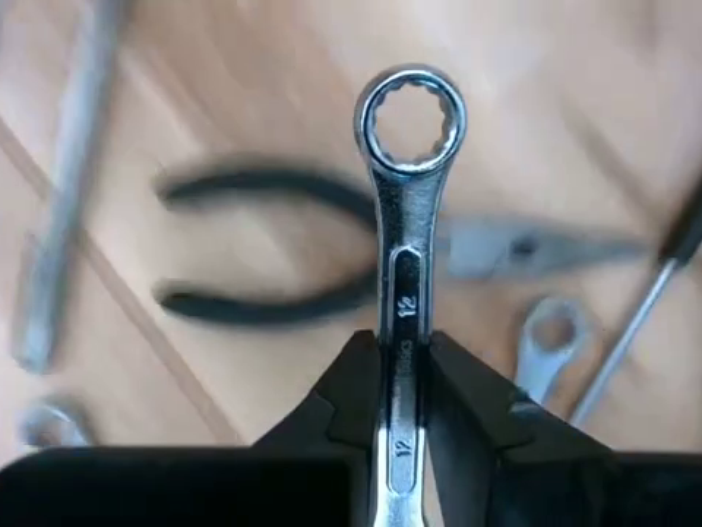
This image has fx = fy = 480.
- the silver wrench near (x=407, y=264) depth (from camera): 0.091 m
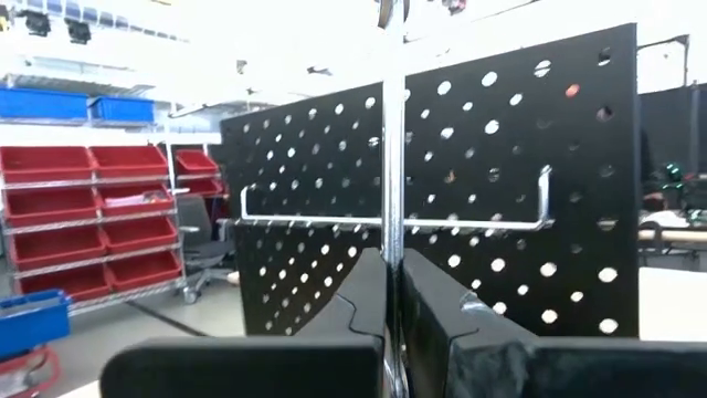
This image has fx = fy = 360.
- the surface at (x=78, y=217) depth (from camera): 2.897 m
